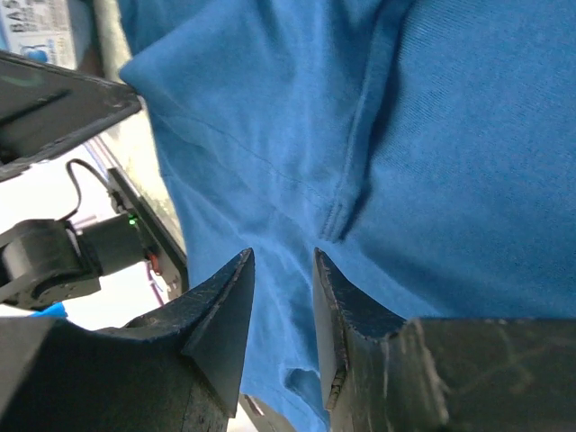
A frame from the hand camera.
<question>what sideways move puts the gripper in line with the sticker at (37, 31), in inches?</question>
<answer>For the sticker at (37, 31): 8.1 in to the left.</answer>
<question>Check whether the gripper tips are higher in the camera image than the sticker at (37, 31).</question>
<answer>No.</answer>
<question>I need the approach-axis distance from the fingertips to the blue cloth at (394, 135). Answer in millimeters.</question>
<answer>Approximately 19 mm.</answer>
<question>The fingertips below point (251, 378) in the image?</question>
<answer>No.</answer>
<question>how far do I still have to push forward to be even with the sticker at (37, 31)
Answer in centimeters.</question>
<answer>The sticker at (37, 31) is 21.4 cm ahead.</answer>
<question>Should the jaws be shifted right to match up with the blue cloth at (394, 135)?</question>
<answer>yes</answer>
